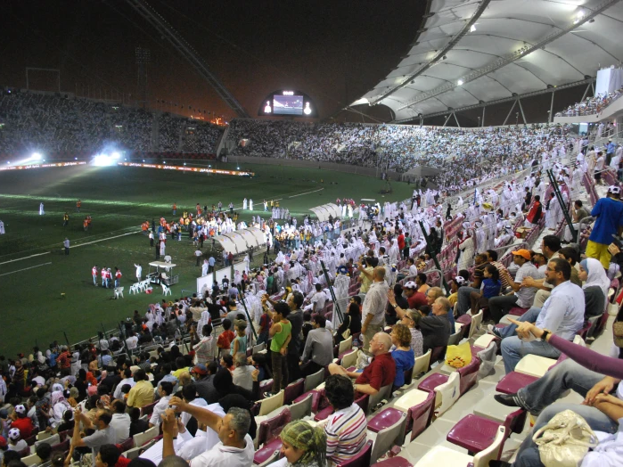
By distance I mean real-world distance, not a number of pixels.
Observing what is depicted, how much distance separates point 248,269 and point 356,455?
17.2 metres

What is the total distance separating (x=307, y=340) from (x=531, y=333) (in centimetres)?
374

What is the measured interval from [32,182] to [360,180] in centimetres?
3116

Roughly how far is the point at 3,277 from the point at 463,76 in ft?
157

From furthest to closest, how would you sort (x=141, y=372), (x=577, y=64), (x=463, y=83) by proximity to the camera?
(x=463, y=83)
(x=577, y=64)
(x=141, y=372)

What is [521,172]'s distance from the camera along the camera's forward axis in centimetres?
2673

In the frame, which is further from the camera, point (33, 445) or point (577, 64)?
point (577, 64)

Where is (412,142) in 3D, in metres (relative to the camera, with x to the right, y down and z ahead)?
(12.30, -11.16, 64.70)

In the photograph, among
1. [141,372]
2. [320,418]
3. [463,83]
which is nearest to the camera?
[320,418]

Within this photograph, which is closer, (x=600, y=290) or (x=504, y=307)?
(x=600, y=290)

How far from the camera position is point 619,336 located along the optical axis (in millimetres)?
4178

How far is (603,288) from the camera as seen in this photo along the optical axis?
236 inches

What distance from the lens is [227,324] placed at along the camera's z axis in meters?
7.93

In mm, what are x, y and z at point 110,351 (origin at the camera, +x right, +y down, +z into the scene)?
(-4929, 2904, 13180)

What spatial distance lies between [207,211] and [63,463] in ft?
92.4

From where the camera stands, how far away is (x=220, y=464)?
11.8 ft

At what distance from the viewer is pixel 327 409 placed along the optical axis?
524 centimetres

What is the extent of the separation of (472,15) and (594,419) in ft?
119

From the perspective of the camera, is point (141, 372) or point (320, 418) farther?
point (141, 372)

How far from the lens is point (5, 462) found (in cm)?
672

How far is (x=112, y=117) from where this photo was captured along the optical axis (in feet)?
253

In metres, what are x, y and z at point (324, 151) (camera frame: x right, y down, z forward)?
(1.83, -11.09, 72.29)

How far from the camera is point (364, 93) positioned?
67004 mm
